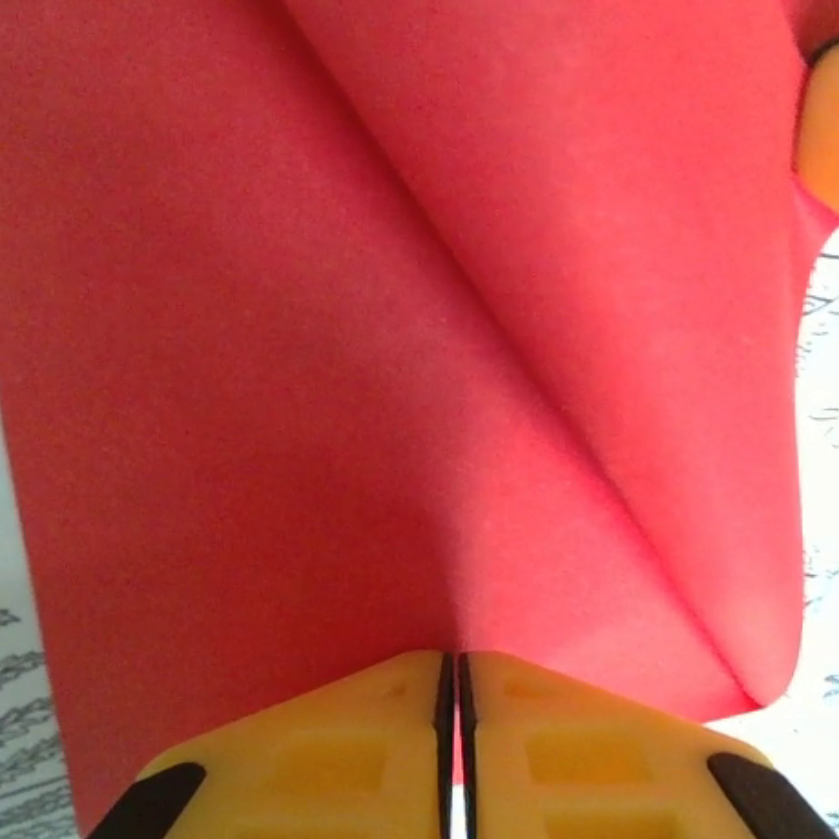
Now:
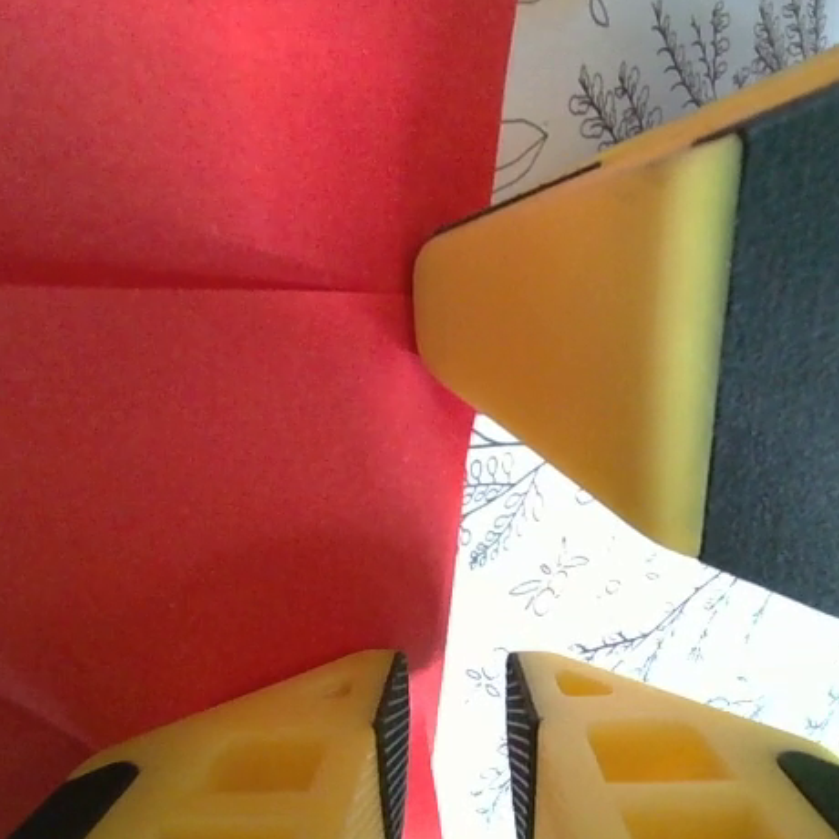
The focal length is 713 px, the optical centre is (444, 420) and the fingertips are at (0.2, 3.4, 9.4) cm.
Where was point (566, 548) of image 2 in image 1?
out of view
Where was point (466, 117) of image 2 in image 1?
out of view
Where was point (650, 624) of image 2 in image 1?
out of view
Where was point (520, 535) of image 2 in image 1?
[828, 357]
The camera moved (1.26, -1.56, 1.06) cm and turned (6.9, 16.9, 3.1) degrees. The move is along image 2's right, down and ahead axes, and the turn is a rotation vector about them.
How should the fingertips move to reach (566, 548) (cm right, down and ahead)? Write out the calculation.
Same point in image 1: out of view, so can't triangulate
Estimated depth ≈ 11.8 cm
Right of the camera = (x - centre x) × depth / focal length = (566 - 444) × 11.8 / 713 = 2.0 cm
Down from the camera = (y - centre y) × depth / focal length = (548 - 420) × 11.8 / 713 = 2.1 cm
Offset = (right, down, depth) - fingertips = (2.0, 2.1, 11.8) - (0.2, 3.4, 9.4) = (1.8, -1.3, 2.4) cm
Is that point where the fingertips would close? no
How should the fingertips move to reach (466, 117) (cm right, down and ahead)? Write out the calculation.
Same point in image 1: out of view, so can't triangulate
Estimated depth ≈ 8.2 cm
Right of the camera = (x - centre x) × depth / focal length = (466 - 444) × 8.2 / 713 = 0.3 cm
Down from the camera = (y - centre y) × depth / focal length = (117 - 420) × 8.2 / 713 = -3.5 cm
Offset = (right, down, depth) - fingertips = (0.3, -3.5, 8.2) - (0.2, 3.4, 9.4) = (0.1, -6.9, -1.2) cm
Is that point where the fingertips would close? no
